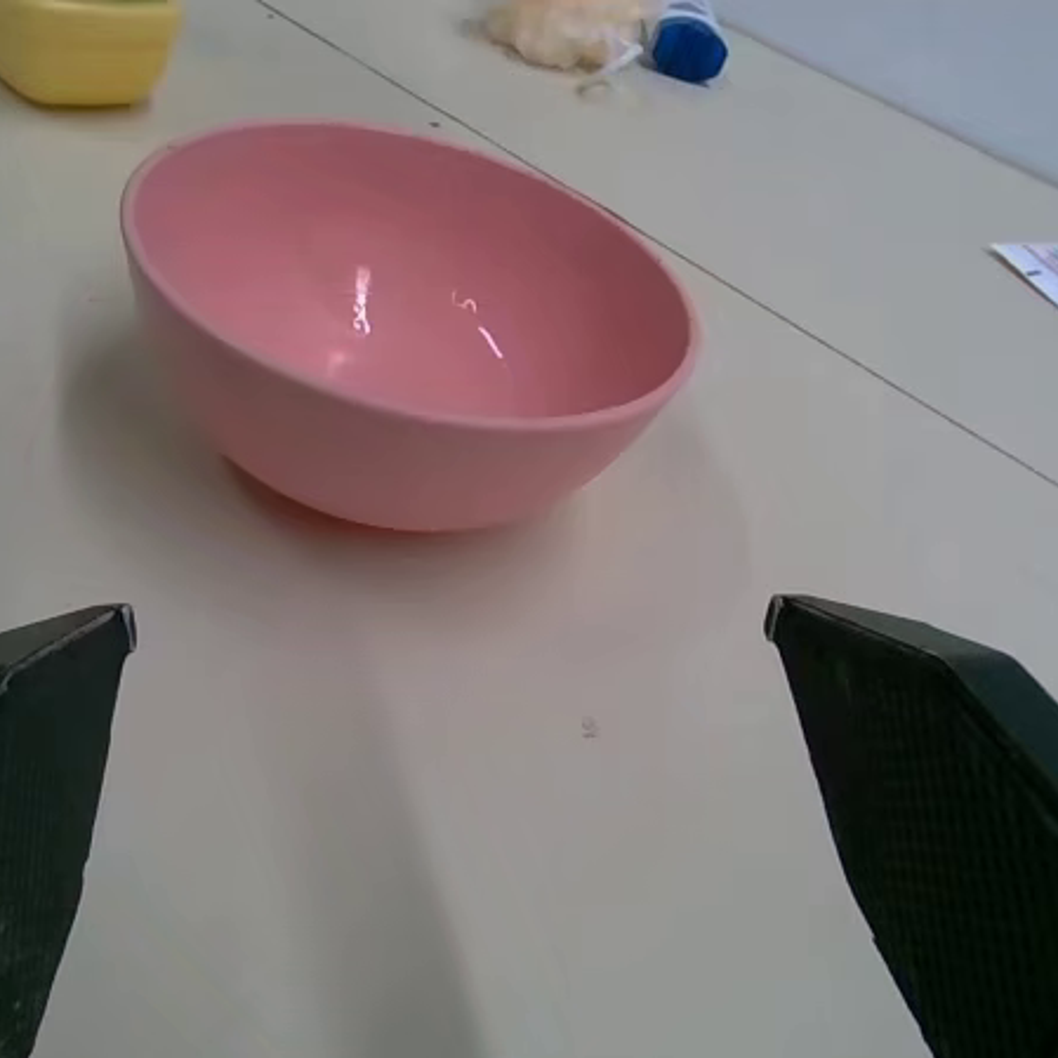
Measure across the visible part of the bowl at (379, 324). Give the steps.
Physical size ≈ 11.6 cm
Opposite edges: (125, 240), (653, 416)
Size in the image = sqrt((653 - 125)^2 + (416 - 240)^2) = 557 px
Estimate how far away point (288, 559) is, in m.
0.221
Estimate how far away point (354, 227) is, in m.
0.265
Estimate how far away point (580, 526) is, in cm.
25.4
